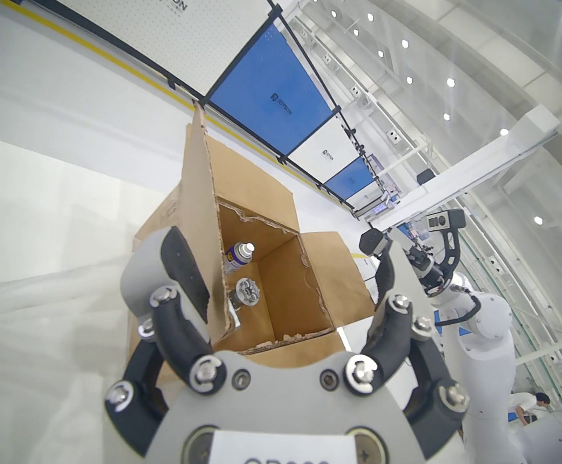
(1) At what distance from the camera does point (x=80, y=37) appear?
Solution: 129.7 cm
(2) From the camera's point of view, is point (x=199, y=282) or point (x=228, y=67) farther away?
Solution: Point (x=228, y=67)
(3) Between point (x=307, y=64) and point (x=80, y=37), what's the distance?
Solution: 197.5 cm
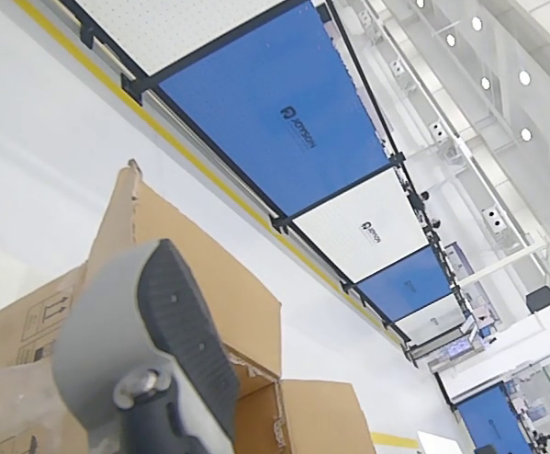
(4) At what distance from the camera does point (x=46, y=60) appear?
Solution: 199.4 cm
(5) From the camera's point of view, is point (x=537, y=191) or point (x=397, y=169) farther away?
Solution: Point (x=537, y=191)
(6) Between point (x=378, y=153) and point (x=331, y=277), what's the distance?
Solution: 140.1 cm
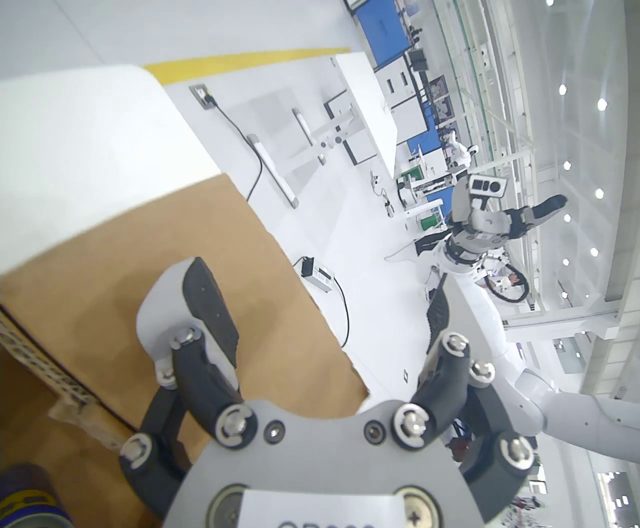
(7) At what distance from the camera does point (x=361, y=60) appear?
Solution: 132.0 cm
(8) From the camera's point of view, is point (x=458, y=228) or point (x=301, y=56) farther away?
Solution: Point (x=301, y=56)
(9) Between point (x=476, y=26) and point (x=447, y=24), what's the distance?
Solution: 60.4 cm
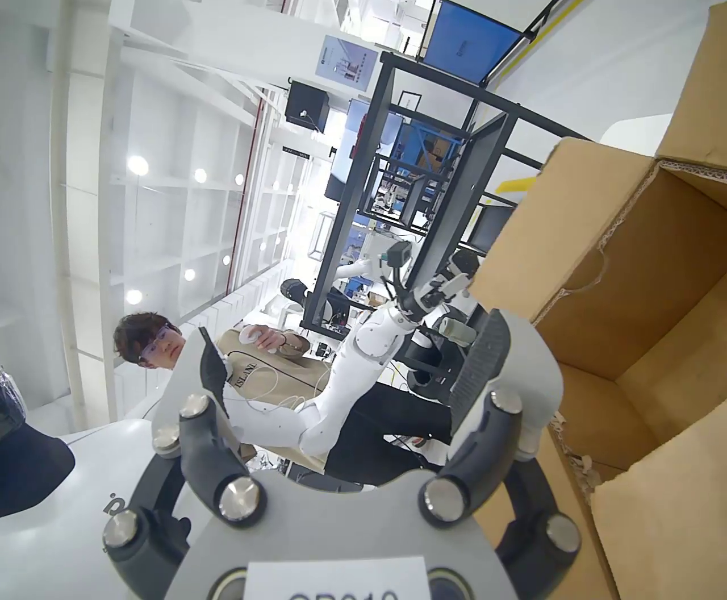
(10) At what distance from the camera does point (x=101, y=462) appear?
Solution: 31.5 cm
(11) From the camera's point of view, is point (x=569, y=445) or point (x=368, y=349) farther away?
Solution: Point (x=368, y=349)
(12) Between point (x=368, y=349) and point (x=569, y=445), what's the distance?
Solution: 38.9 cm
